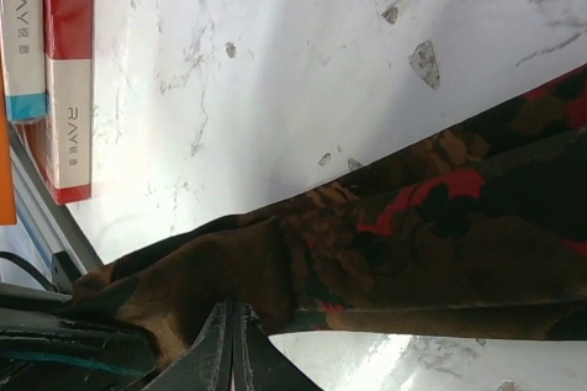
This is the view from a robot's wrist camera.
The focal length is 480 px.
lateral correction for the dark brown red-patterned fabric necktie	Right.
